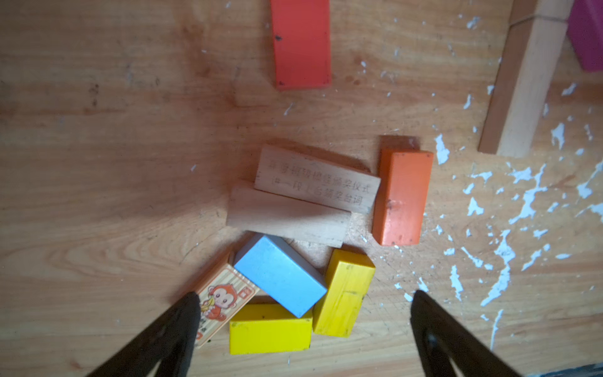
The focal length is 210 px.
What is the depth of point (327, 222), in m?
0.135
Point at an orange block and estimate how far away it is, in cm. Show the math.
Location: (402, 195)
Edge pixels: (395, 244), (408, 150)
Apparent size = sqrt((408 - 395)^2 + (244 - 150)^2) = 95 px
True size ≈ 6.0 cm
Depth = focal length * true size / apparent size = 210 * 6.0 / 95 = 13.3 cm
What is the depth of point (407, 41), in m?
0.128
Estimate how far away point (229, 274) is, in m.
0.135
